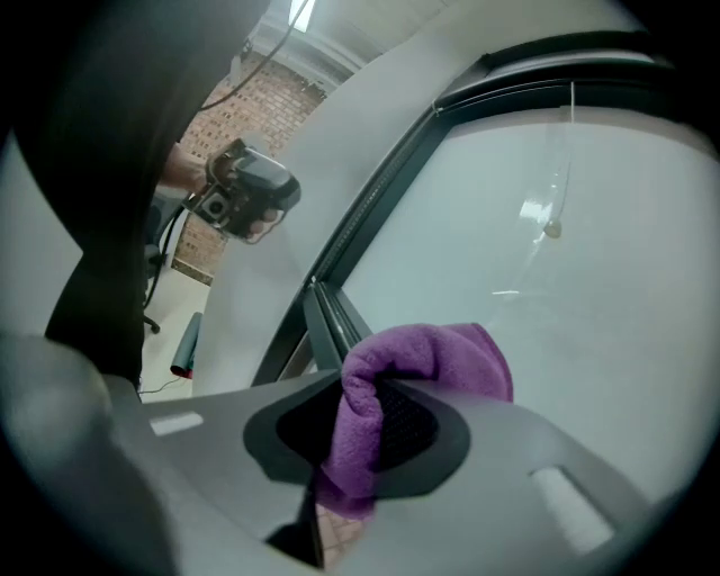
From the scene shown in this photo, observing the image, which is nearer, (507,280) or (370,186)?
(507,280)

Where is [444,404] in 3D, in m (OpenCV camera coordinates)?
(0.035, 0.049, 0.057)

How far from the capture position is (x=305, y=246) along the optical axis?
1.724 ft

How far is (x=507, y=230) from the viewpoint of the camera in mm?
223

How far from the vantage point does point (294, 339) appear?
1.884ft

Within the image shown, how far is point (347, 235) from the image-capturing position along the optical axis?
0.487 m

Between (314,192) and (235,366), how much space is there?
0.730m

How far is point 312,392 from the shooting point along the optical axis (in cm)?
7.2

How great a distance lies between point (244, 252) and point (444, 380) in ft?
1.889

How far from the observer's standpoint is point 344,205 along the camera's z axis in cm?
52.6

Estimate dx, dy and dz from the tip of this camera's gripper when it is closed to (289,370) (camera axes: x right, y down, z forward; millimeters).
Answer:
(-266, 275, 477)

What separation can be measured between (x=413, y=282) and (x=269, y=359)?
59.2 centimetres

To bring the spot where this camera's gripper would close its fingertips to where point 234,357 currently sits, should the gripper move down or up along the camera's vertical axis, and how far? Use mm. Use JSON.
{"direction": "down", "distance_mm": 233}

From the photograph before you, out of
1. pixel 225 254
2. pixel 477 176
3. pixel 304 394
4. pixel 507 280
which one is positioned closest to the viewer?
pixel 304 394

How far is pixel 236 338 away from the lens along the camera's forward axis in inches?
21.04

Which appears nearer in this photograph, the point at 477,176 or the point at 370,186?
the point at 477,176

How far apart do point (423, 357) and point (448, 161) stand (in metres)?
0.547

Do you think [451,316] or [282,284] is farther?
[282,284]

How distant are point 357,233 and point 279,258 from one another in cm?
25.7

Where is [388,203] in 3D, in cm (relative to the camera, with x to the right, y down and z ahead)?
(8.5, -25.1, 48.5)

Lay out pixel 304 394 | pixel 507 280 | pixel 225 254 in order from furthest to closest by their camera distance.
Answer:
pixel 225 254, pixel 507 280, pixel 304 394

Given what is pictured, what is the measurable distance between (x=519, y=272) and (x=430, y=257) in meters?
0.168

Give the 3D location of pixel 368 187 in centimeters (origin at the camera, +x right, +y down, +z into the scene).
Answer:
(2.4, -31.3, 49.7)

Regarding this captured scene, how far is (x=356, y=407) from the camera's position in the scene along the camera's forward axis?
85 mm

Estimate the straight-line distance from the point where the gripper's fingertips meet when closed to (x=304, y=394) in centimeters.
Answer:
4.3

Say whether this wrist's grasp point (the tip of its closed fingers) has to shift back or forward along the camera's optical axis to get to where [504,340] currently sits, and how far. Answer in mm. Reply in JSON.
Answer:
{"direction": "forward", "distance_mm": 71}

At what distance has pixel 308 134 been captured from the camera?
397 millimetres
